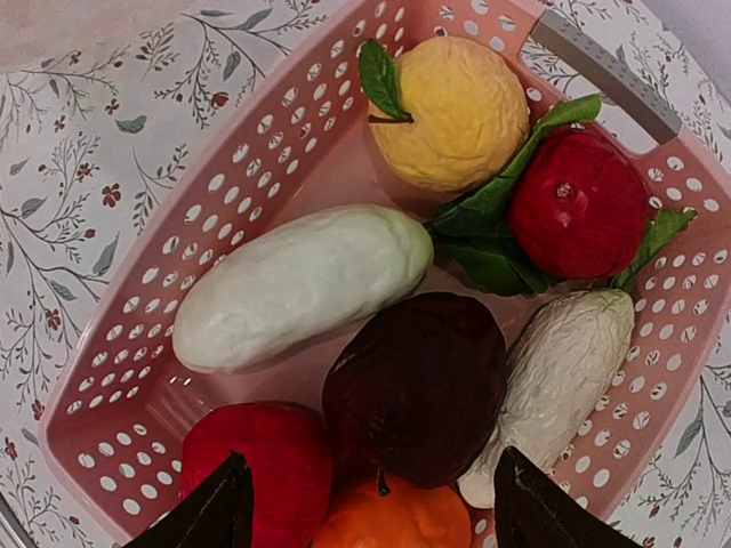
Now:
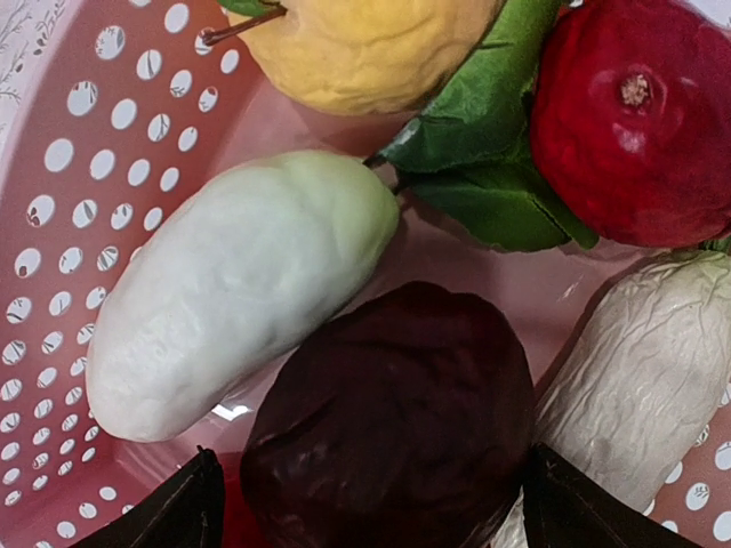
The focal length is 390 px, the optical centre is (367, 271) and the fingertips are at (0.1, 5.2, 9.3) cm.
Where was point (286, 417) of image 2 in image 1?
[364, 344]
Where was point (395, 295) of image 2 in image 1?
[426, 292]
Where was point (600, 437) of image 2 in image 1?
[534, 383]
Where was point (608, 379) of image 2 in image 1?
[539, 350]
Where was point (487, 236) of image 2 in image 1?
[477, 279]
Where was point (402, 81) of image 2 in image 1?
[453, 180]
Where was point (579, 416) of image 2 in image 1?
[521, 371]
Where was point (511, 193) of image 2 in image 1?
[494, 255]
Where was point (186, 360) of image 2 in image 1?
[300, 316]
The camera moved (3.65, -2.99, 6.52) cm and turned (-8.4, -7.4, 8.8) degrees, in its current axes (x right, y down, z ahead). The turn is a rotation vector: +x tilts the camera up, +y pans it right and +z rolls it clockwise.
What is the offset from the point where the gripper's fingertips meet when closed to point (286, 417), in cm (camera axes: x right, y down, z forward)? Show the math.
In image 1: (364, 344)
Lens distortion: small
With the camera's turn undone = (364, 344) rotated by (8.4, 7.4, -8.8) degrees = (421, 282)
Parallax in x = 421 − 286 = 135 px
Pixels from centre = 421 − 367 = 54 px
Depth = (focal length × move right − pixels from centre × move ahead) / parallax = (390 × 3.65 − 54 × 6.52) / 135 = (1423.5 − 352.08) / 135 = 1071.42 / 135 = 7.9 cm
Right of the camera ≈ -1.8 cm
Down from the camera ≈ 3.2 cm
From the fingertips = (right, down, depth) − fingertips = (-1.8, 3.2, 7.9) − (0.1, 5.2, 9.3) = (-1.9, -2.0, -1.4) cm
Is that point where the fingertips would close? no
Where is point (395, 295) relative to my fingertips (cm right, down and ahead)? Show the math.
In image 1: (426, 292)
Lens distortion: small
With the camera's turn undone = (426, 292) rotated by (8.4, 7.4, -8.8) degrees = (477, 221)
Parallax in x = 477 − 395 = 82 px
Pixels from centre = 477 − 367 = 110 px
Depth = (focal length × move right − pixels from centre × move ahead) / parallax = (390 × 3.65 − 110 × 6.52) / 82 = (1423.5 − 717.2) / 82 = 706.3 / 82 = 8.6 cm
Right of the camera = (x − centre x) × depth / focal length = (395 − 367) × 8.6 / 390 = 0.6 cm
Down from the camera = (y − centre y) × depth / focal length = (295 − 271) × 8.6 / 390 = 0.5 cm
From the fingertips = (right, down, depth) − fingertips = (0.6, 0.5, 8.6) − (0.1, 5.2, 9.3) = (0.5, -4.7, -0.7) cm
Is that point where the fingertips would close? no
